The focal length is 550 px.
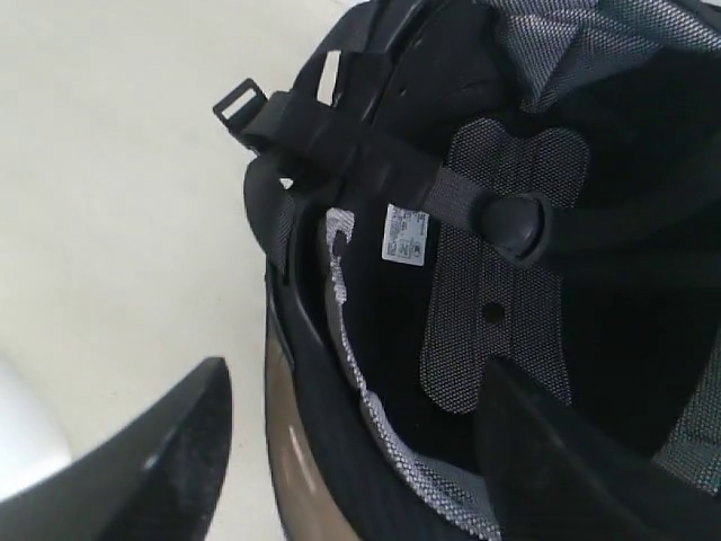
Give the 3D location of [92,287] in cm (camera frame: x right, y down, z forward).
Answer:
(-16.0, 2.4, 33.6)

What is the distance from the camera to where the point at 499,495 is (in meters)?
0.11

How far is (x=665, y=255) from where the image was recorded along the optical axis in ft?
0.83

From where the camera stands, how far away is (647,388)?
251 mm

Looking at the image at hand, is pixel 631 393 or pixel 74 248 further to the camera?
pixel 74 248

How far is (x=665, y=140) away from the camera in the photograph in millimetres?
258

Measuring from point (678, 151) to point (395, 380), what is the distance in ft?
0.57

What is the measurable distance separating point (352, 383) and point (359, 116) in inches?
4.29

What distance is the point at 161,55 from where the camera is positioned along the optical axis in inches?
16.43

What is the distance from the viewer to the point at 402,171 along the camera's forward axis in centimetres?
22.2

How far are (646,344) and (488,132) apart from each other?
0.13 meters

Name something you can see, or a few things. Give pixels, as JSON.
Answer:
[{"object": "black clip", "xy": [242, 107]}]

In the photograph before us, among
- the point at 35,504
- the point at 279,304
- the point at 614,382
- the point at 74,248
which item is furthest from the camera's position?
the point at 74,248

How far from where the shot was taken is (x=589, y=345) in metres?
0.29

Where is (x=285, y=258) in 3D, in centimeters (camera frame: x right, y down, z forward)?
(-2.7, 0.4, 20.1)

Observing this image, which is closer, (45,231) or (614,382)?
(614,382)

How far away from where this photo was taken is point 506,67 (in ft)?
0.89
